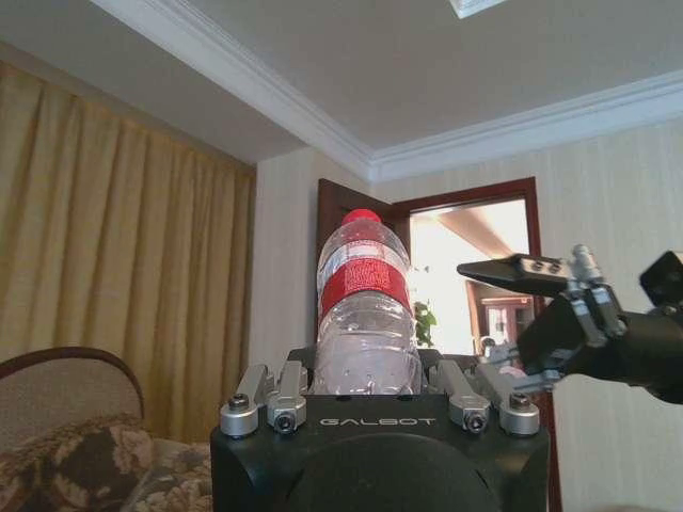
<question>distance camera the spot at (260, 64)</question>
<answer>Around 2.12 meters.</answer>
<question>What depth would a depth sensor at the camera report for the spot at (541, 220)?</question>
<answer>Around 2.40 meters.</answer>
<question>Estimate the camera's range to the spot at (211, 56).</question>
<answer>Around 1.90 meters.</answer>
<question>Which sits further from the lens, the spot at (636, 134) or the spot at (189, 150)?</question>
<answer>The spot at (189, 150).</answer>
